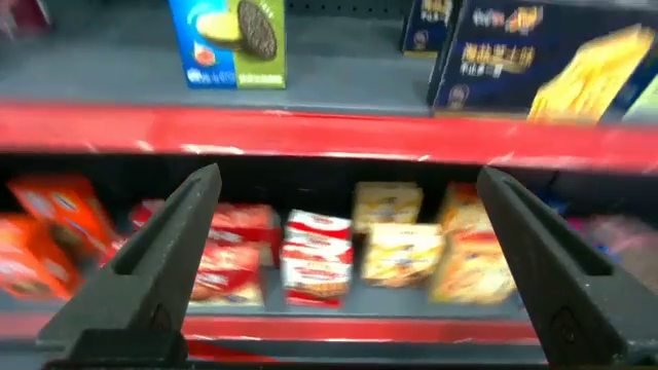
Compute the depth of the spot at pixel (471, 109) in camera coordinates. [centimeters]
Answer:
31.6
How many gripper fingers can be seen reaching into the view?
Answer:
Two gripper fingers are visible.
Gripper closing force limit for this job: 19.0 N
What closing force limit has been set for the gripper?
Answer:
19.0 N
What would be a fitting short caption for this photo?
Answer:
Gripper facing shelves of packaged snacks
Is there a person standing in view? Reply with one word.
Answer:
No
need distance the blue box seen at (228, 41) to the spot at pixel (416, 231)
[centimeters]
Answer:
45.3
